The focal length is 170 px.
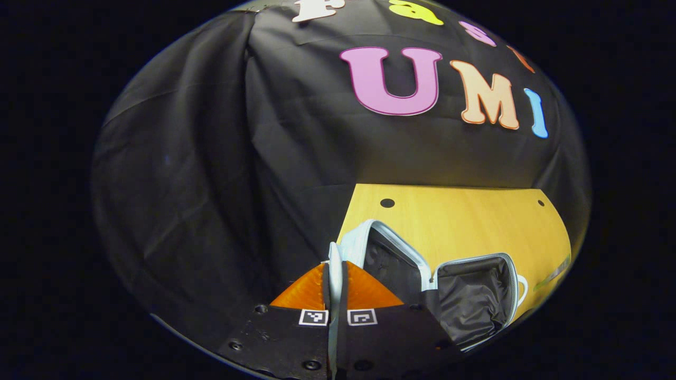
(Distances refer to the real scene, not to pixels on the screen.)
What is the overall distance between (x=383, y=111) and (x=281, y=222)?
68.7 centimetres

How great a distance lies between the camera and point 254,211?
1.966 ft

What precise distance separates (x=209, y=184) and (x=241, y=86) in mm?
428

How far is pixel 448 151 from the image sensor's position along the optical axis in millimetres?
523

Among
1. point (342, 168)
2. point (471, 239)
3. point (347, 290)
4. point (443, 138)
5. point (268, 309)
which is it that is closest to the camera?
point (268, 309)

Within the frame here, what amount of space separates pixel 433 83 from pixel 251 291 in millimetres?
1053

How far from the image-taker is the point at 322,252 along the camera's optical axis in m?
1.002

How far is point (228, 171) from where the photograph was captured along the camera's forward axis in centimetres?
48.0

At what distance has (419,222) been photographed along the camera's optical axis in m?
0.491

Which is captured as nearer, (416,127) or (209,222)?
(209,222)

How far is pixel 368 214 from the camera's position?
22.34 inches

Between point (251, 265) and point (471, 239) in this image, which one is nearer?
point (471, 239)

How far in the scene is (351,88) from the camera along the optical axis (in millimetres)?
453

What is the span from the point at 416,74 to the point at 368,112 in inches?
9.21

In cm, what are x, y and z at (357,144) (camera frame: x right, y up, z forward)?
(7.3, 20.1, 60.1)

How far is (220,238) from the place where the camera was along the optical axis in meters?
0.421

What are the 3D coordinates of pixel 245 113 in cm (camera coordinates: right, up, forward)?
(-34.8, 34.2, 50.7)

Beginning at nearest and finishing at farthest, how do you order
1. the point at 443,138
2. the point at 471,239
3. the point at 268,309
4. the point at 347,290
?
the point at 268,309
the point at 347,290
the point at 471,239
the point at 443,138

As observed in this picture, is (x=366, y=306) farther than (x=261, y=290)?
No

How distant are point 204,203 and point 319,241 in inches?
27.43

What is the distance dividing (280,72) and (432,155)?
664mm

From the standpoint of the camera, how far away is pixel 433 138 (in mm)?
508

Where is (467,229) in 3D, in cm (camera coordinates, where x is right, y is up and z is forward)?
(42.1, -13.6, 41.9)
